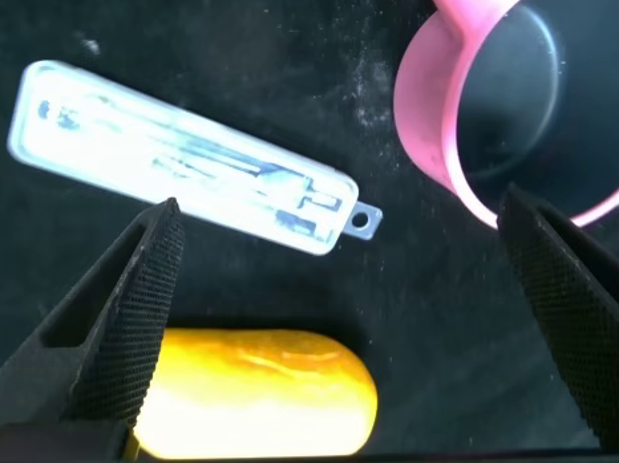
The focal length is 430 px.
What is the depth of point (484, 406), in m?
0.263
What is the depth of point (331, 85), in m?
0.169
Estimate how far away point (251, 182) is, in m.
0.167
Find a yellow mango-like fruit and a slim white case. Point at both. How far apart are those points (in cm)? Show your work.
Yellow mango-like fruit: at (255, 392), depth ≈ 17.2 cm
Slim white case: at (179, 158), depth ≈ 15.8 cm
Offset across the image ≈ 9.5 cm
Depth offset = 17.2 − 15.8 = 1.4 cm
Distance = √(offset across the image² + depth offset²) = √(9.5² + 1.4²) = 9.6 cm
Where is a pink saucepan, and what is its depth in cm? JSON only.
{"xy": [551, 93], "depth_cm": 19.0}
